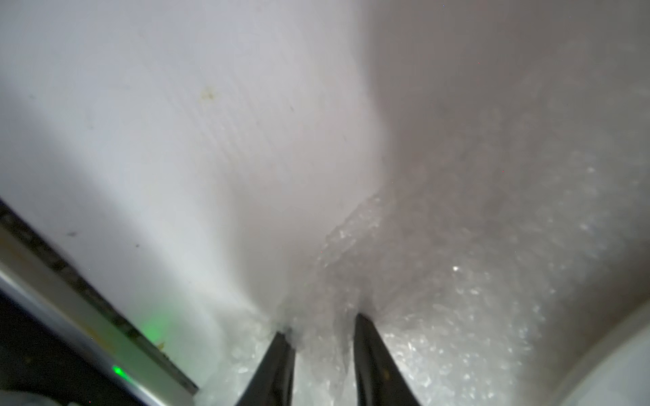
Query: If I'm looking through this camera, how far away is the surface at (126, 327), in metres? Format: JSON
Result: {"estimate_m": 0.093}
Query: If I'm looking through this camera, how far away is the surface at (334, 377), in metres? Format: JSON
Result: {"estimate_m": 0.098}
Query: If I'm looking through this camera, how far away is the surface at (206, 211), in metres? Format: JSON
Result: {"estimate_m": 0.072}
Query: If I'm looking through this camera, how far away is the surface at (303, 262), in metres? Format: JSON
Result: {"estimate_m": 0.079}
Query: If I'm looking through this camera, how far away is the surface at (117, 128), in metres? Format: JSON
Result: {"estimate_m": 0.062}
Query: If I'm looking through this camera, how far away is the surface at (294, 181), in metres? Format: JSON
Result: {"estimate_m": 0.068}
